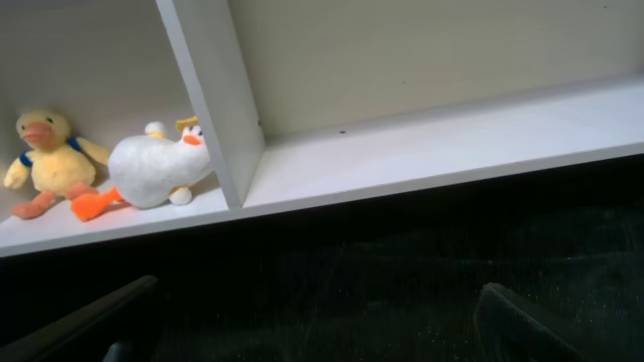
What move in the plane normal to the approach direction makes the tool tip face the white divider at column 197, row 20 head-on?
11.0 centimeters left, 6.4 centimeters up
does the gripper need to shift left to line up with the white duck plush
Reply YES or NO.
YES
would 10 centimeters of forward travel leave the gripper short of the white duck plush
Reply YES or NO.
YES
Under 20 centimeters from my fingertips to the yellow plush duck at column 56, row 162? Reply YES or NO.
NO
Along the direction of approach, how far does the white divider at column 197, row 20 lie ahead of the tips?
About 24.0 centimeters
